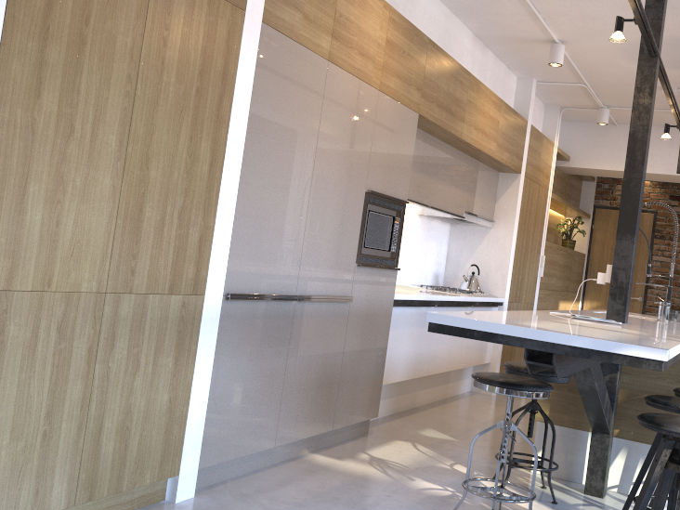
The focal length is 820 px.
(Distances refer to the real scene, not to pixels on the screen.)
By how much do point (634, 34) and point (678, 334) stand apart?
9.00ft

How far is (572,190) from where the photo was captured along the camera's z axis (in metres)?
10.0

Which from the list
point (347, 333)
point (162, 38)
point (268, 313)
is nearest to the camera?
point (162, 38)

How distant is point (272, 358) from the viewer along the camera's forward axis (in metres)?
3.87

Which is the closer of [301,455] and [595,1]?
[301,455]

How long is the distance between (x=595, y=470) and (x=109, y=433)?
8.31 ft

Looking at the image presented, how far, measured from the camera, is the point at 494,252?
7.36 meters

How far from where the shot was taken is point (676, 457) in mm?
3048

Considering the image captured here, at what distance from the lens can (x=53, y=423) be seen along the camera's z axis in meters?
2.72

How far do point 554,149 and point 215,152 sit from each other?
5712 mm

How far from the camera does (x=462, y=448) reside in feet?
16.4

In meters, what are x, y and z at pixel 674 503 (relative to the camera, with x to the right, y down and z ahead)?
(1.39, 1.03, 3.39)

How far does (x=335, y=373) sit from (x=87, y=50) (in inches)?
93.6

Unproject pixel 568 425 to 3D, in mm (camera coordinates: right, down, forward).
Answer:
(1258, 938, 4512)

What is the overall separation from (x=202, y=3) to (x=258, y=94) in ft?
1.67

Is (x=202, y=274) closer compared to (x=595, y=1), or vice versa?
(x=202, y=274)

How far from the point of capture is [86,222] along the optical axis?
8.95ft

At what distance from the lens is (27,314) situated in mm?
2563

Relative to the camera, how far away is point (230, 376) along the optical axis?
141 inches

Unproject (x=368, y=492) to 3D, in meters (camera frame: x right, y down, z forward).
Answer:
(0.13, 1.09, 3.82)

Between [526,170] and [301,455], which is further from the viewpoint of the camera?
[526,170]

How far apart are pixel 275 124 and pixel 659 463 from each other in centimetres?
208

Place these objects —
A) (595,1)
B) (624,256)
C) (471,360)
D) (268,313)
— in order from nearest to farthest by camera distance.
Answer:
(268,313) → (624,256) → (595,1) → (471,360)
